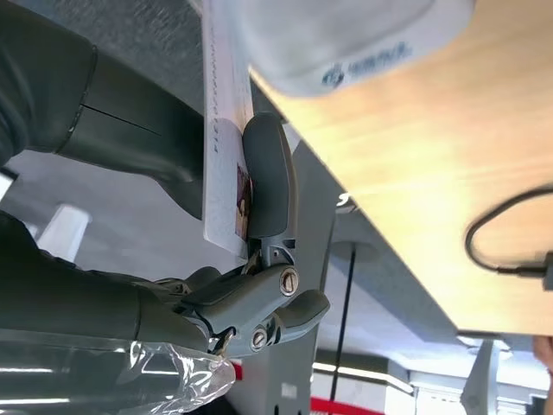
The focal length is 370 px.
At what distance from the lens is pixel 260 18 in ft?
0.469

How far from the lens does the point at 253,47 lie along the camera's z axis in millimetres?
154

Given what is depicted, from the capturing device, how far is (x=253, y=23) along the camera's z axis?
145 mm

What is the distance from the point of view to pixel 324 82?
166 millimetres
